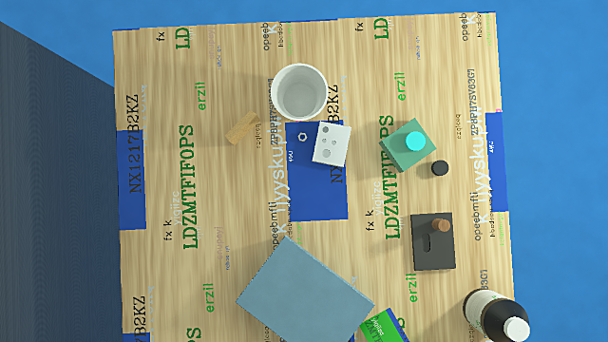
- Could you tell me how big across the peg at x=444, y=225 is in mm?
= 18
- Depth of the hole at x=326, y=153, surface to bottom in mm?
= 6
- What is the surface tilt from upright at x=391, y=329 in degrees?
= 66
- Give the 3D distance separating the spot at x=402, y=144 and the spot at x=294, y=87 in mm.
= 195
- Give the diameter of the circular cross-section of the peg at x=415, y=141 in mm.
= 30
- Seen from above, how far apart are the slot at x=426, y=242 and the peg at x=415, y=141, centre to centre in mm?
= 159
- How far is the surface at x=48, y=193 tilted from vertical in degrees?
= 0
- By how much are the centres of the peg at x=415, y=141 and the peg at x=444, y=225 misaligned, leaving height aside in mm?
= 135
